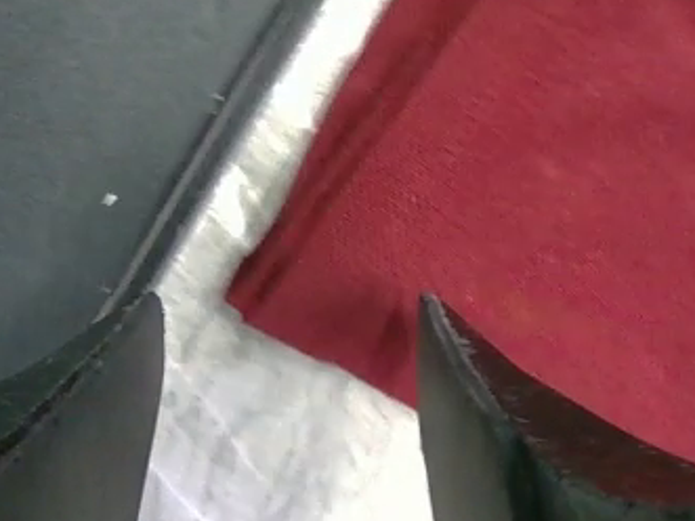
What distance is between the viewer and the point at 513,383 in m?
0.10

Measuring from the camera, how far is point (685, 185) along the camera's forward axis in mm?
174

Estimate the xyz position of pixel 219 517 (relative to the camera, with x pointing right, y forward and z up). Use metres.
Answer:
(-0.028, 0.182, -0.056)

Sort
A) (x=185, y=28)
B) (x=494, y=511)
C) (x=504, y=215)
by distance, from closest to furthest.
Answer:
(x=494, y=511)
(x=185, y=28)
(x=504, y=215)

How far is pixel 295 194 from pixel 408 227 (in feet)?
0.08

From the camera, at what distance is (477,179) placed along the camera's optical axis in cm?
16.7

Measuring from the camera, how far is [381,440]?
18.3 cm

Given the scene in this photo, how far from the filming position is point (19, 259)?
6.10 inches

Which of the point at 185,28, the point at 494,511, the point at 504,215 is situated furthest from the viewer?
the point at 504,215

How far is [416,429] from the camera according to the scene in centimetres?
18.3

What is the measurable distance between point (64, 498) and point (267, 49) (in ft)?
0.30

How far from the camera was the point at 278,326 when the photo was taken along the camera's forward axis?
0.17 meters

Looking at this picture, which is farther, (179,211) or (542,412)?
(179,211)

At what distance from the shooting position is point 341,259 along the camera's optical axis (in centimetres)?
16.4

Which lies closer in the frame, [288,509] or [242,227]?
[242,227]

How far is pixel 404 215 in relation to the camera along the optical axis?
0.541 feet

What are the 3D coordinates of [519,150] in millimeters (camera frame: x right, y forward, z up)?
(34, 166, 22)

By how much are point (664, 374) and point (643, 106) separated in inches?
2.33

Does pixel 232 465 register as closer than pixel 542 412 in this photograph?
No

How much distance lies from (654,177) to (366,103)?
0.206 ft

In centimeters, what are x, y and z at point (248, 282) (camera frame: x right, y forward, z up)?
(-2.0, 16.6, -0.4)

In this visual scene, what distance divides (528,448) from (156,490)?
0.12 m

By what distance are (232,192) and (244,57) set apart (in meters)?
0.03
